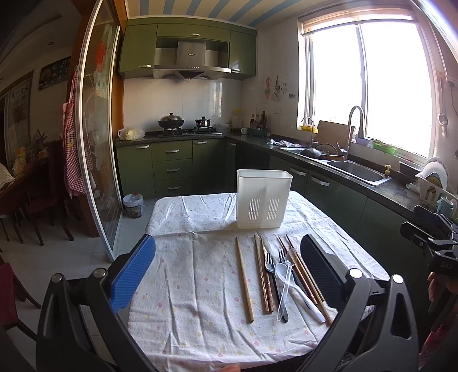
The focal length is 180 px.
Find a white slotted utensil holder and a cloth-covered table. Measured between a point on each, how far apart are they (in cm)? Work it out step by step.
White slotted utensil holder: pixel (264, 199), depth ≈ 45.9 cm
Cloth-covered table: pixel (186, 286), depth ≈ 30.3 cm
Offset across the image ≈ 24.3 cm
Depth offset = 45.9 - 30.3 = 15.6 cm
Straight-line distance = √(offset across the image² + depth offset²) = √(24.3² + 15.6²) = 28.9 cm
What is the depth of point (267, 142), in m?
1.551
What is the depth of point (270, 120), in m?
2.072
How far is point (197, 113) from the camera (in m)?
2.341
